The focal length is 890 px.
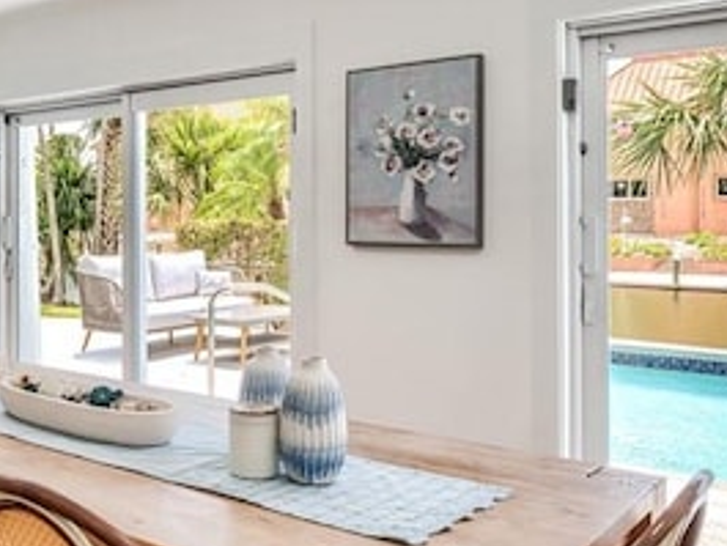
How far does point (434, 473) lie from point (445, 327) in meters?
1.65

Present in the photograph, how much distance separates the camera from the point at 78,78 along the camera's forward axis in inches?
174

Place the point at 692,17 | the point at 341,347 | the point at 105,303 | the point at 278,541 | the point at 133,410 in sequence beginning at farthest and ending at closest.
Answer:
1. the point at 105,303
2. the point at 341,347
3. the point at 692,17
4. the point at 133,410
5. the point at 278,541

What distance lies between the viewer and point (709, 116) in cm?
320

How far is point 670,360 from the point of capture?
335 cm

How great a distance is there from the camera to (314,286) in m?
3.78

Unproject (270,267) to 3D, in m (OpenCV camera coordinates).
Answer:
(-0.44, -0.03, 4.04)

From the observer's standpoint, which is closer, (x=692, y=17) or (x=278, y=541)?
(x=278, y=541)

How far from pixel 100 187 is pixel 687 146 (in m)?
2.85

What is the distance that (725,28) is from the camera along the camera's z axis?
10.2 feet

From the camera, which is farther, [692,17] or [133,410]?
[692,17]

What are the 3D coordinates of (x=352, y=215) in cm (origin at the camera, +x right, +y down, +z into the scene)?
(-6, -24, 364)

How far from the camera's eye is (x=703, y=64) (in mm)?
3182

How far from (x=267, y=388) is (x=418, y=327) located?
5.80 feet

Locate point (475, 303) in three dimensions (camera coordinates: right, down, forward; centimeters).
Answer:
(38, 10, 342)

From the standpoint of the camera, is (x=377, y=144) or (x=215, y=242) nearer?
(x=377, y=144)

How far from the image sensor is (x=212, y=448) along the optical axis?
1942 millimetres

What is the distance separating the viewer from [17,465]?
5.75ft

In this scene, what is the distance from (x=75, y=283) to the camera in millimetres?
4825

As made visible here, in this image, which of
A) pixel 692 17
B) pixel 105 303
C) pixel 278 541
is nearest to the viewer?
pixel 278 541

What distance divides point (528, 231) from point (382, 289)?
2.03ft

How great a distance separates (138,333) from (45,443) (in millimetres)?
2630

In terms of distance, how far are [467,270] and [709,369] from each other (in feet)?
2.74
